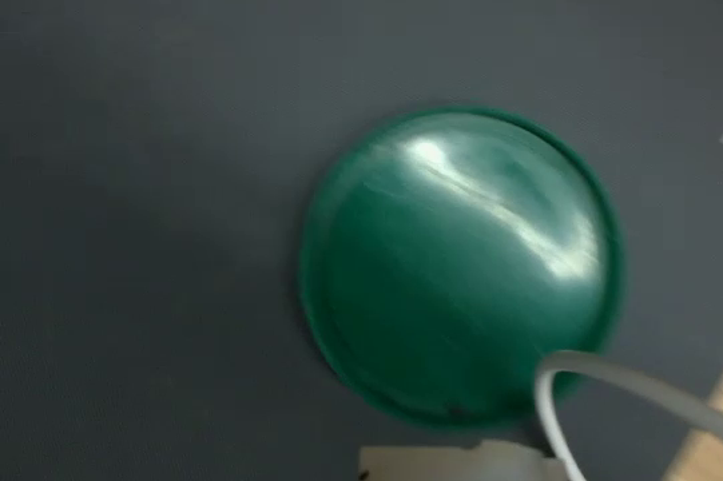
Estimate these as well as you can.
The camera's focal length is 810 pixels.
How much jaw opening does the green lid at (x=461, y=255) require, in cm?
8.7 centimetres
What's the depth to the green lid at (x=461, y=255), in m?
Approximately 0.223 metres.
